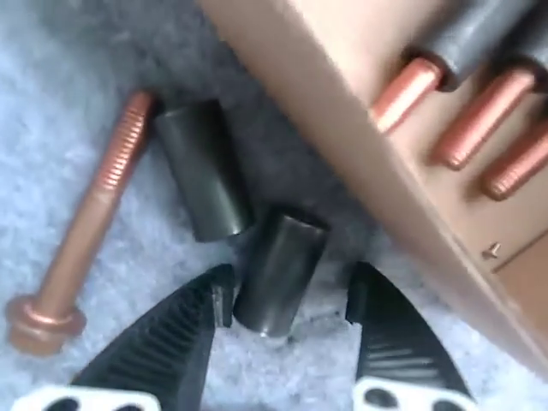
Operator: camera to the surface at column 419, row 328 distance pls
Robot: Somewhere near 9.2 centimetres.
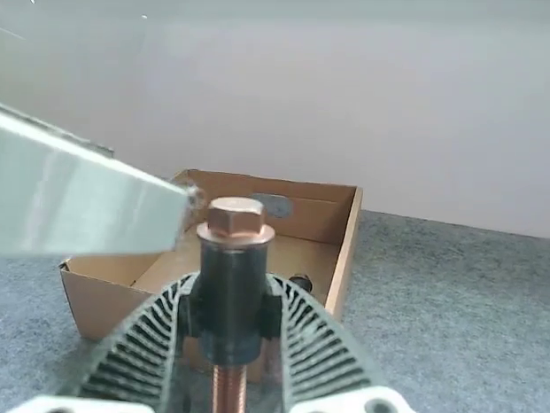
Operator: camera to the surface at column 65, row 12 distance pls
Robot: Somewhere near 48.8 centimetres.
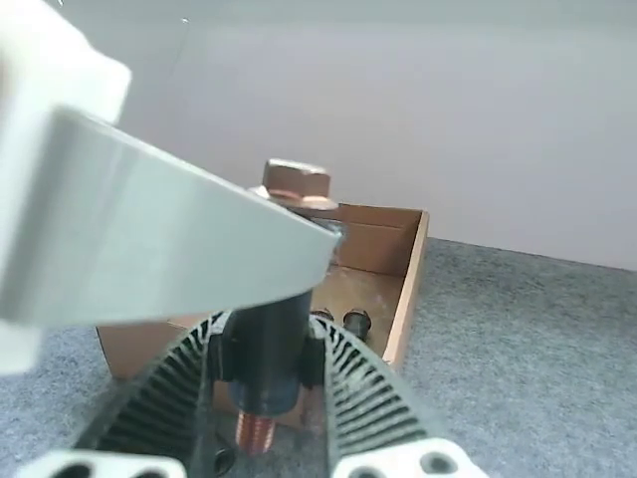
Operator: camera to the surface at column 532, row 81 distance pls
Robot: Somewhere near 37.4 centimetres.
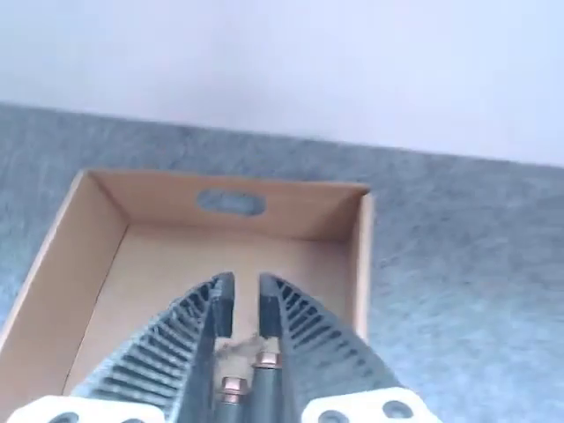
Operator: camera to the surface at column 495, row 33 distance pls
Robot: Somewhere near 22.0 centimetres.
